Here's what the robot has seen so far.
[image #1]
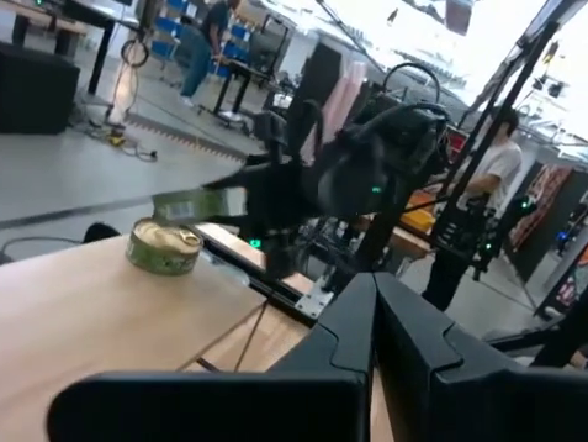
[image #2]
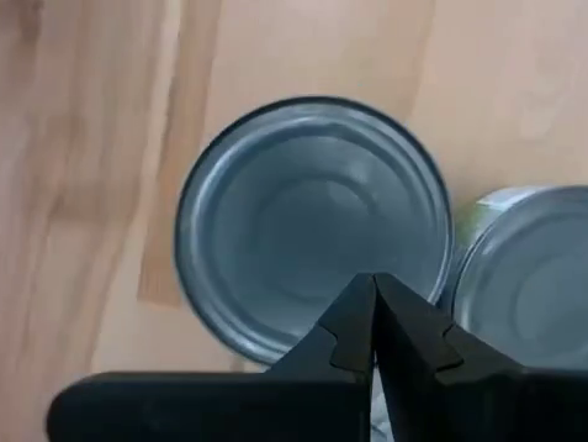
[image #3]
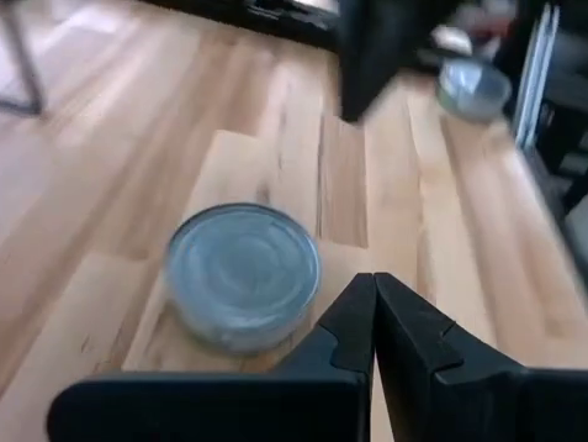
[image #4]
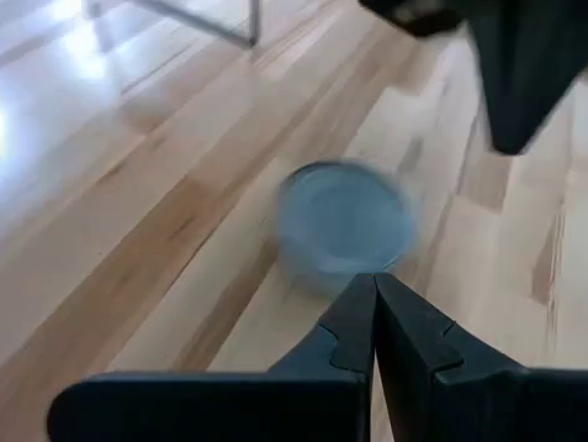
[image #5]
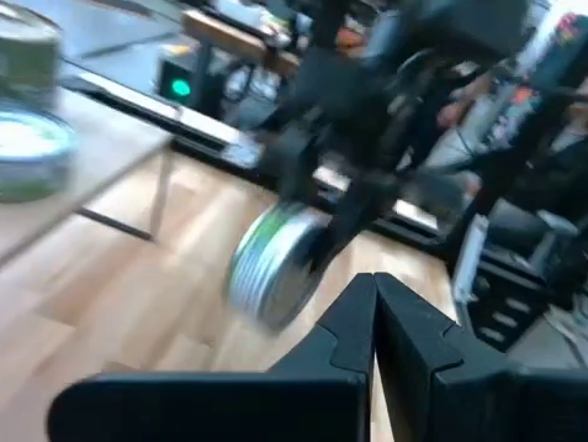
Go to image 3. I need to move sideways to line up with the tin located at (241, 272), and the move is six centimetres to the left.
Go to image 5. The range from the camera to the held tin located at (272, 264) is twenty-four centimetres.
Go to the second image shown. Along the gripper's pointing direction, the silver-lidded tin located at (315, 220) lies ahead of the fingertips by two centimetres.
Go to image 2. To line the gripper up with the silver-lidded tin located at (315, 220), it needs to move two centimetres to the left.
